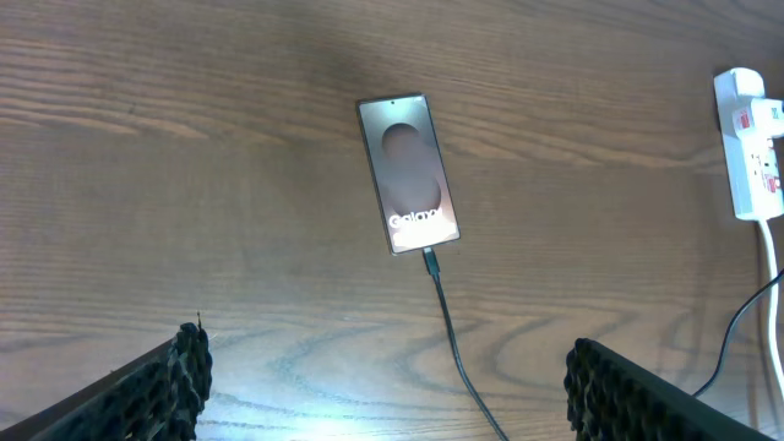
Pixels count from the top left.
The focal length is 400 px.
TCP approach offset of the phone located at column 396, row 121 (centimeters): 36
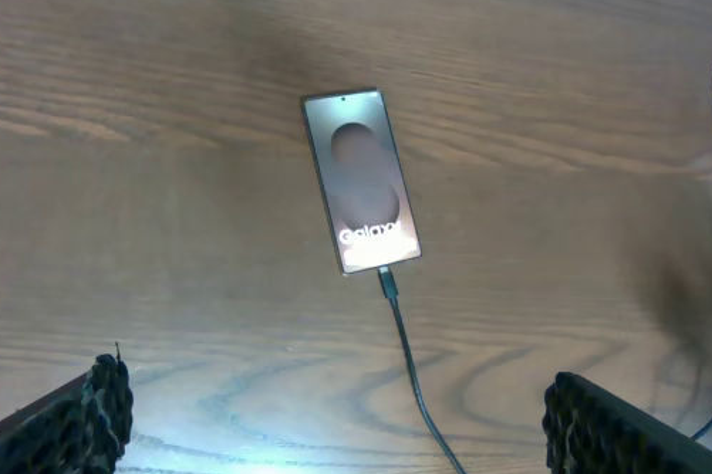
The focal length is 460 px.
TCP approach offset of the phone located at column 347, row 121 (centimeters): 35
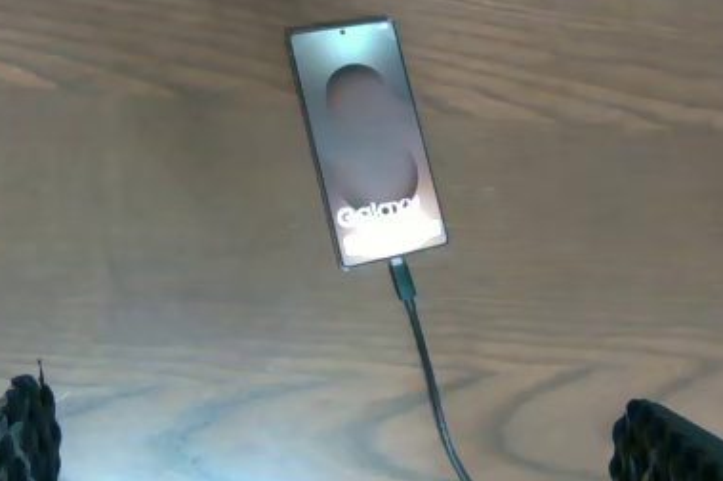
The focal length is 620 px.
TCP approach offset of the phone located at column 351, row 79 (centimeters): 35
